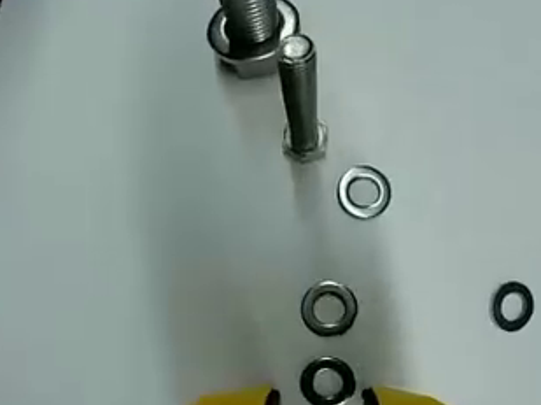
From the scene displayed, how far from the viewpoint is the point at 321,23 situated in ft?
0.489

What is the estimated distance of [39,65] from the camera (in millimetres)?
169

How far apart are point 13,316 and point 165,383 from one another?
8.7cm

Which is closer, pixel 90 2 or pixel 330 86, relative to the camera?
pixel 330 86

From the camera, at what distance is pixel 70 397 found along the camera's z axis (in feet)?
0.419

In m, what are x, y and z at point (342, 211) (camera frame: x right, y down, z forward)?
(0.026, 0.003, 0.130)

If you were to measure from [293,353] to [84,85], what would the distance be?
15.4cm

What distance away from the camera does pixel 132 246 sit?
0.451ft

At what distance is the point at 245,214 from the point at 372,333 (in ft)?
0.203

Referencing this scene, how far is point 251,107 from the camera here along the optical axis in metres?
0.143

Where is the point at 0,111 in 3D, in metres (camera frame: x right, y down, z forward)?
(-0.157, -0.055, 0.167)

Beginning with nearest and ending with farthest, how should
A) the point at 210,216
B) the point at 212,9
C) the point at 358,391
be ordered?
1. the point at 358,391
2. the point at 210,216
3. the point at 212,9

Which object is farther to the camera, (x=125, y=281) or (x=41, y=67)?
(x=41, y=67)

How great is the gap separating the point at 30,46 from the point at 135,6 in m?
0.075

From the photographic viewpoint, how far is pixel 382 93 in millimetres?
138

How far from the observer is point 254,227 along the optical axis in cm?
13.3

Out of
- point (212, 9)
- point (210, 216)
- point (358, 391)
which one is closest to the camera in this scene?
point (358, 391)

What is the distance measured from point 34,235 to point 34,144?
4.6 centimetres

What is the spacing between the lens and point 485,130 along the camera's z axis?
0.129 metres

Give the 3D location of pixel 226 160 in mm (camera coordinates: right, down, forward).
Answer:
(-17, -16, 140)

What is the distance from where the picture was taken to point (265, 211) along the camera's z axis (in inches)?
5.25

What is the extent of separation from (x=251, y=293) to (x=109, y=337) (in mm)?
62

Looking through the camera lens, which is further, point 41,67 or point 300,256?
point 41,67
